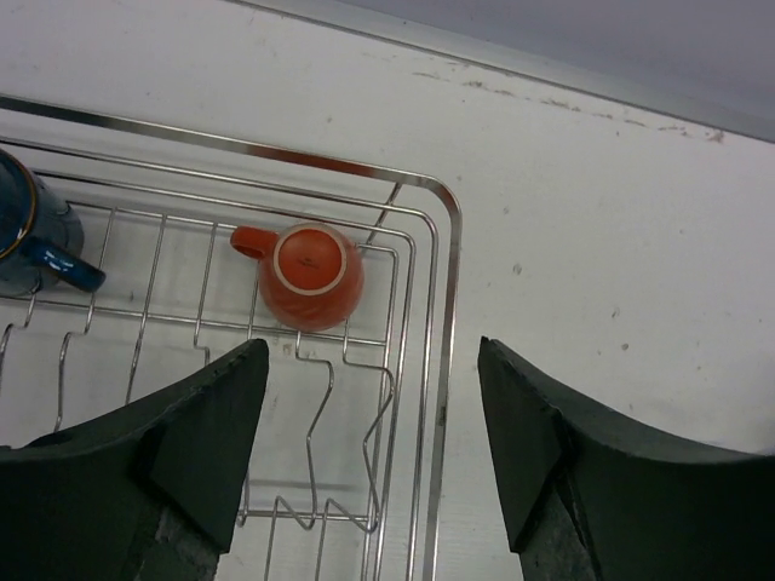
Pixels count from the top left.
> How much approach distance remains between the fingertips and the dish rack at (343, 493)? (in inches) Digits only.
1.2
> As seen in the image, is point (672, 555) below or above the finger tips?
below
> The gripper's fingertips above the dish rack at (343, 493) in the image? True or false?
true
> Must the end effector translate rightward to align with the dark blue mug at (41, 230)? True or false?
false
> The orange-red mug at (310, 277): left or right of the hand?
left
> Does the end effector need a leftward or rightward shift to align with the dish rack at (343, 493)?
left
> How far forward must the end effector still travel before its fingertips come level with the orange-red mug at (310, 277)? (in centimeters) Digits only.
9.0
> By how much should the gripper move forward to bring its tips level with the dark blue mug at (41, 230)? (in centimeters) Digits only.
9.3
